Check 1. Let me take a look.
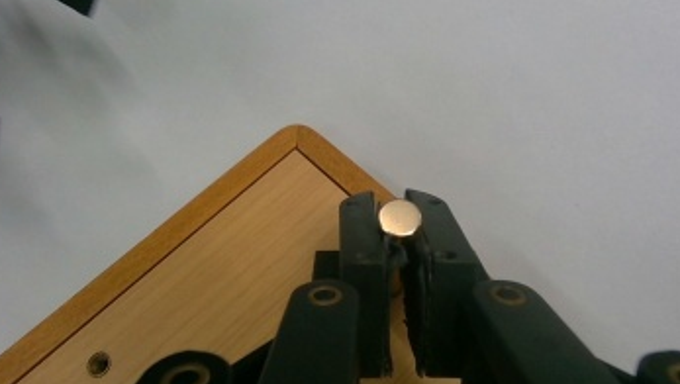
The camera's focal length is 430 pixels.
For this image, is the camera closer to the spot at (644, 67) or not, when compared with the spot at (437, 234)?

No

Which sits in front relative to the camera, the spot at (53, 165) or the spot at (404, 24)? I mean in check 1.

The spot at (53, 165)

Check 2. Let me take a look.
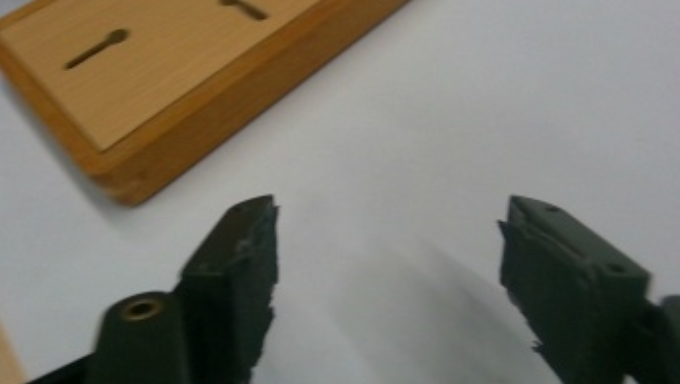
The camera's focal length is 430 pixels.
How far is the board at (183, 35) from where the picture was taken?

16.8 cm

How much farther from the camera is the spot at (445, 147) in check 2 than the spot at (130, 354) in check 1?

6.0 cm

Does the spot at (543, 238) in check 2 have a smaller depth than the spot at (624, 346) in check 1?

Yes

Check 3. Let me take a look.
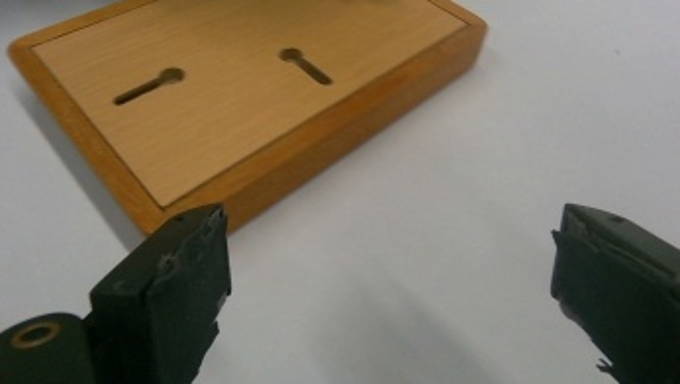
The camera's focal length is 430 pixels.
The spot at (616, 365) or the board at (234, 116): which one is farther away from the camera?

The board at (234, 116)

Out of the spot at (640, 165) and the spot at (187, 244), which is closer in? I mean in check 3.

The spot at (187, 244)

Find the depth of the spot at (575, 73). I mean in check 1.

18.6 cm

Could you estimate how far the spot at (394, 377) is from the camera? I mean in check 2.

11.0 cm

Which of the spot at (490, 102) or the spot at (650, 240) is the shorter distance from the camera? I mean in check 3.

The spot at (650, 240)

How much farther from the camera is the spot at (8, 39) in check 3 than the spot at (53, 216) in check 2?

5.3 cm

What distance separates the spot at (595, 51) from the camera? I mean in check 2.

16.5 cm

